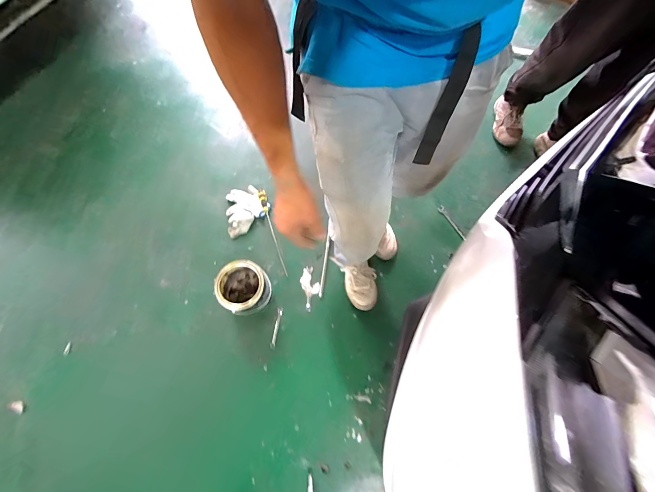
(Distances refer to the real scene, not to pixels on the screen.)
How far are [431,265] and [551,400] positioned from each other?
82.1 centimetres

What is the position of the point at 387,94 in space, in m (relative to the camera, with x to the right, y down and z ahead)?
(0.087, -0.220, 0.440)

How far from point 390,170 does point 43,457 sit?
1311 mm

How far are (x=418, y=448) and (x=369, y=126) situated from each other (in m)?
0.556

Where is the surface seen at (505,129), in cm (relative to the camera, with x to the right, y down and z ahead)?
(74.0, -48.2, 125.5)

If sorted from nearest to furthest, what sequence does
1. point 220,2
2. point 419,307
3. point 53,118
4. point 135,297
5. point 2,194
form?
1. point 220,2
2. point 419,307
3. point 135,297
4. point 2,194
5. point 53,118

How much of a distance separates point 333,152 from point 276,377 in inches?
31.59

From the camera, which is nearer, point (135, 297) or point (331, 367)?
point (331, 367)

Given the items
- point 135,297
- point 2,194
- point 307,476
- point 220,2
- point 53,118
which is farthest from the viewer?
point 53,118

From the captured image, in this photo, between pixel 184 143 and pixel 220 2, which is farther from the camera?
pixel 184 143

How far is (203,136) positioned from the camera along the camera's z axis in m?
1.356

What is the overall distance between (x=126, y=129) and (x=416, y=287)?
147.1cm

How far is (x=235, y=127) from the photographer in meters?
1.386

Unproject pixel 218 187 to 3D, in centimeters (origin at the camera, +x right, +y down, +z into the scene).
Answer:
(-46.4, -24.6, 128.6)

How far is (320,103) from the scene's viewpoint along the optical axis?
0.466 metres

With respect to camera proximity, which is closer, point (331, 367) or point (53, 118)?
point (331, 367)

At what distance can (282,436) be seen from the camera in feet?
3.109

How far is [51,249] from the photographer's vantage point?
1169mm

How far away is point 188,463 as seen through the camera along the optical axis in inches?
36.83

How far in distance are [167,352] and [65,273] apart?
1.712ft

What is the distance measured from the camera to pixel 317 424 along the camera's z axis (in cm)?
96.4

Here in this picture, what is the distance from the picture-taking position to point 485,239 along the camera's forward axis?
1.797ft

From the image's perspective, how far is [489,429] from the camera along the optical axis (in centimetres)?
40.8
